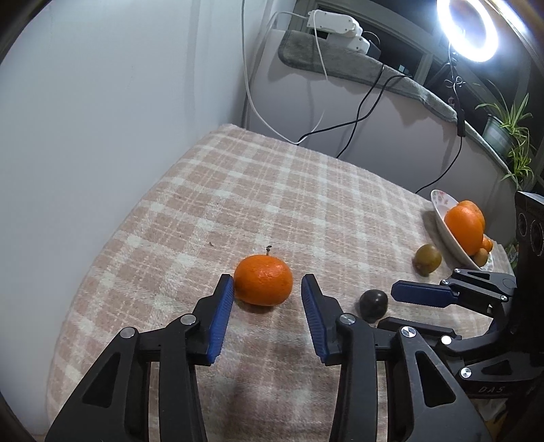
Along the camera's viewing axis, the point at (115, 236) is 0.138 m out.
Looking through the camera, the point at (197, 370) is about 0.094 m away.
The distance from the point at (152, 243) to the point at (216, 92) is 0.235 m.
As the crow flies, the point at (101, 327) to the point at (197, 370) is 0.069 m.
